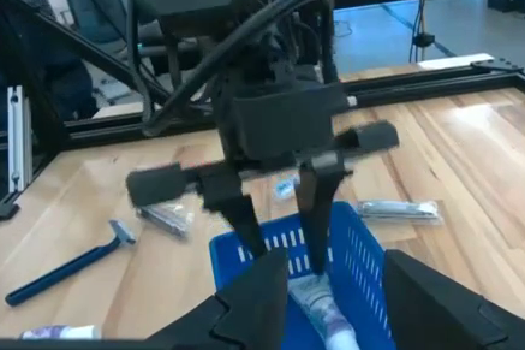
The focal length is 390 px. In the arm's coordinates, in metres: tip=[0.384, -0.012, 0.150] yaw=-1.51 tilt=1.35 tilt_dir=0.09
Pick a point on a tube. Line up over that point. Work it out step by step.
Tube: at (328, 320)
Going straight down, the gripper lands: below the picture
Gap right in the picture ≈ -0.012 m
Gap up in the picture ≈ 0.091 m
Picture right, in the arm's axes = (cos(yaw), sin(yaw)) = (cos(-1.51), sin(-1.51)) = (0.061, -0.998)
Picture up, in the arm's axes = (-sin(yaw), cos(yaw)) = (0.998, 0.061)
Move = gap right × picture right + gap up × picture up = -0.012 × (0.061, -0.998) + 0.091 × (0.998, 0.061) = (0.090, 0.018) m
Goal = tip + move = (0.384, -0.012) + (0.090, 0.018) = (0.474, 0.006) m
Length of the move = √(0.090² + 0.018²) = 0.092 m
Already lined up (within 0.02 m)? 0.092 ≥ 0.02, so no
